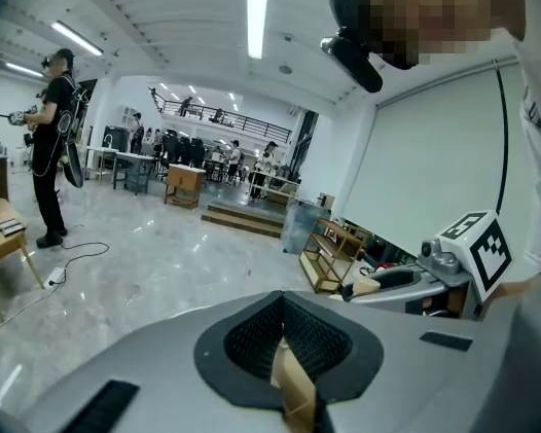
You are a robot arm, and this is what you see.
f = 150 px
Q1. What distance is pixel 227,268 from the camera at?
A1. 1.52 m

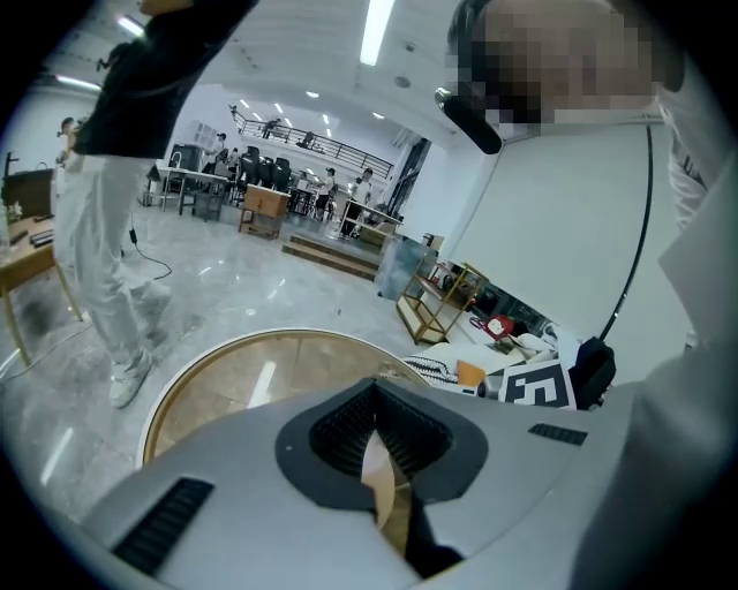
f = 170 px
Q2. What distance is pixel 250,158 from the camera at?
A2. 2.36 m

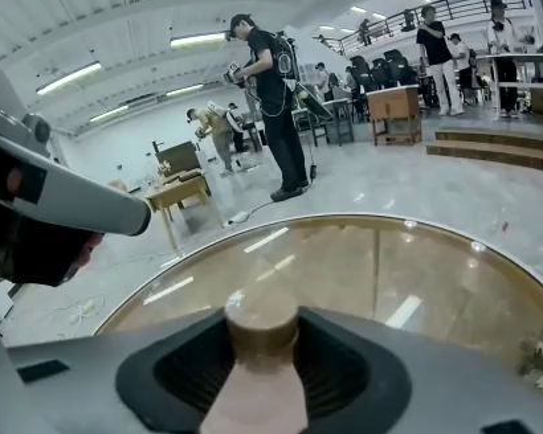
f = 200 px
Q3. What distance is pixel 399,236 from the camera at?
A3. 0.29 m

